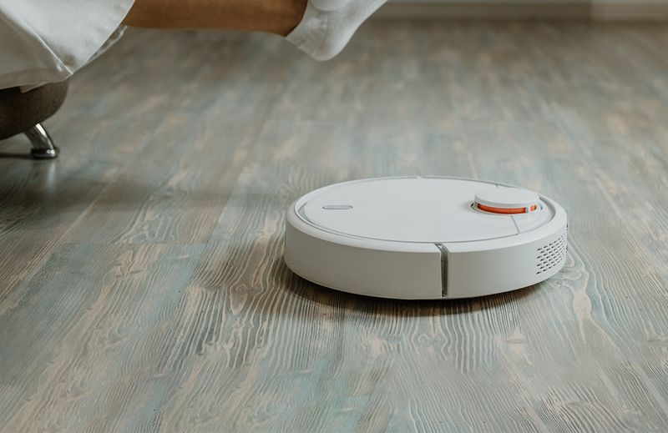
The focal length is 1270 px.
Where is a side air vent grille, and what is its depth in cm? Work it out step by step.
Location: (550, 254)
Edges: (536, 274), (565, 234)
Size in the image = √((565 − 536)² + (274 − 234)²) = 49 px
Real size ≈ 6.1 cm
Depth = focal length × real size ÷ size in the image = 1270 × 6.1 ÷ 49 = 158.1 cm
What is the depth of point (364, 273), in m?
1.53
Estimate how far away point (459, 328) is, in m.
1.49
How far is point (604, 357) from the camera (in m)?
1.42
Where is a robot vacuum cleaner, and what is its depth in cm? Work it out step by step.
Location: (424, 237)
Edges: (286, 237), (564, 237)
Size in the image = 564 − 286 = 278 px
Real size ≈ 34.0 cm
Depth = focal length × real size ÷ size in the image = 1270 × 34.0 ÷ 278 = 155.3 cm
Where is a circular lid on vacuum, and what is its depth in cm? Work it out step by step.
Location: (423, 210)
Edges: (298, 208), (551, 213)
Size in the image = √((551 − 298)² + (213 − 208)²) = 253 px
Real size ≈ 32.1 cm
Depth = focal length × real size ÷ size in the image = 1270 × 32.1 ÷ 253 = 161.1 cm
